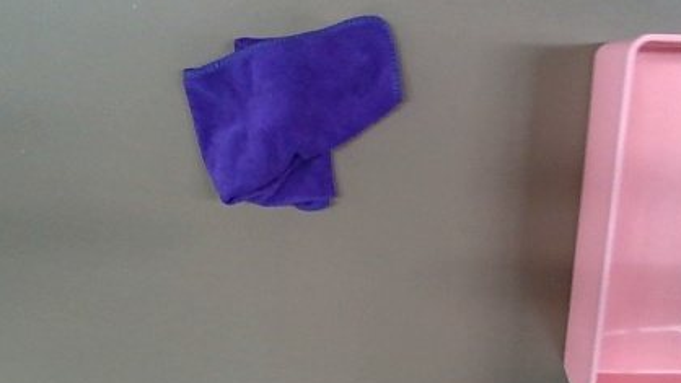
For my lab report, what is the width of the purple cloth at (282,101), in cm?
For the purple cloth at (282,101), the width is 16.9 centimeters.
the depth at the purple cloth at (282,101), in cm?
Seen from the camera, the purple cloth at (282,101) lies at a depth of 49.7 centimeters.
